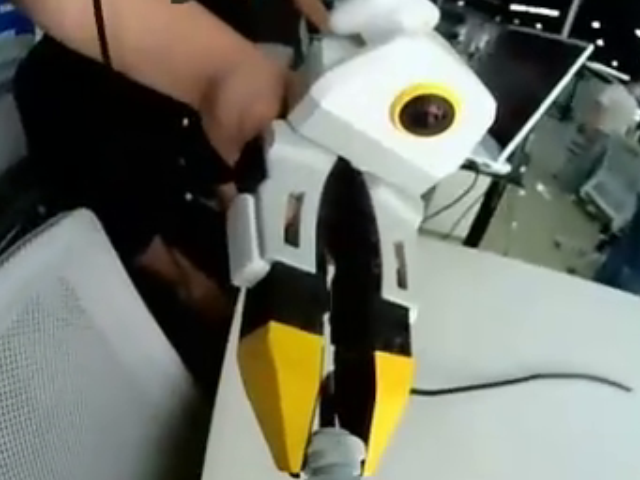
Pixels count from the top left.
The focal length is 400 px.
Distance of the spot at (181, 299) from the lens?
648 millimeters.

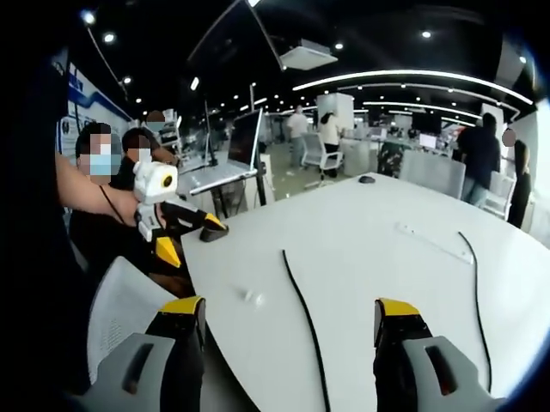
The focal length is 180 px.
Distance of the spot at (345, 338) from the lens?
231 millimeters.

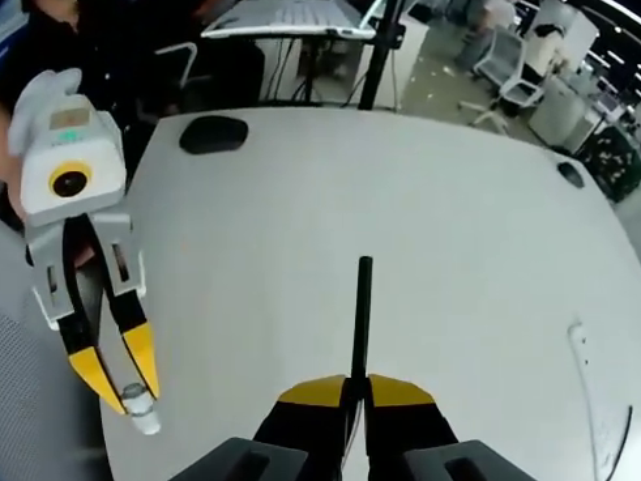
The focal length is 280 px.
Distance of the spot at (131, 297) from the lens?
142 millimeters.

